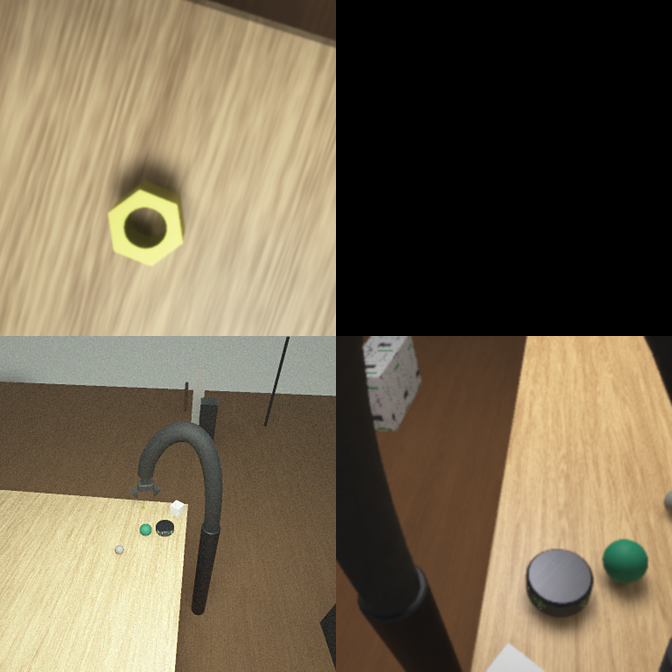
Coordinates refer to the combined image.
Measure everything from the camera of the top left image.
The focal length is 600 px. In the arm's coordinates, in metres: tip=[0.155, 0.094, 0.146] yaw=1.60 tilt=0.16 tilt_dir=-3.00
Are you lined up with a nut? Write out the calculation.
Nut: pixel (138, 240)
Where the gripper would land: (206, 195)
Error right in the picture ≈ -0.020 m
Error up in the picture ≈ -0.011 m
Picture right, in the arm's axes = (cos(yaw), sin(yaw)) = (cos(1.60), sin(1.60)) = (-0.029, 1.000)
Picture up, in the arm's axes = (-sin(yaw), cos(yaw)) = (-1.000, -0.029)
Move = error right × picture right + error up × picture up = -0.020 × (-0.029, 1.000) + (-0.011) × (-1.000, -0.029) = (0.012, -0.020) m
New position = tip + move = (0.155, 0.094) + (0.012, -0.020) = (0.167, 0.074) m
Length of the move = √(0.012² + (-0.020)²) = 0.023 m
Lined up (within 0.02 m)? 0.023 ≥ 0.02, so no
